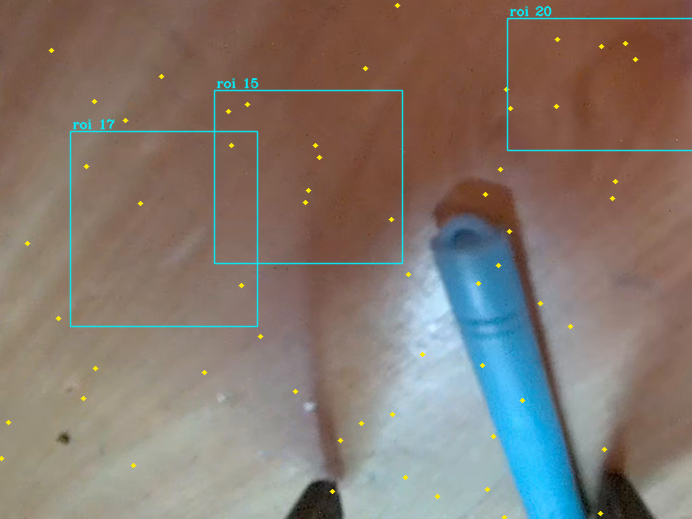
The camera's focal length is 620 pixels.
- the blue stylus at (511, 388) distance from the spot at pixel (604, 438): 0.8 inches.
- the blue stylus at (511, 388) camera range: 3.0 inches.
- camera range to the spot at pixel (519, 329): 2.8 inches.
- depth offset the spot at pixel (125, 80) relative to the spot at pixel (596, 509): -1.0 inches.
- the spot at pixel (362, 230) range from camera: 2.8 inches.
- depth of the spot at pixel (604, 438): 3.4 inches.
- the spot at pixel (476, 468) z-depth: 3.8 inches.
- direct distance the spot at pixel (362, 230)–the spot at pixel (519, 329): 0.8 inches.
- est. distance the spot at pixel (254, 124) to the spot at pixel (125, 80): 0.5 inches.
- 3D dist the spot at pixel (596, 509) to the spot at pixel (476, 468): 0.8 inches.
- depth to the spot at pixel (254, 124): 2.6 inches.
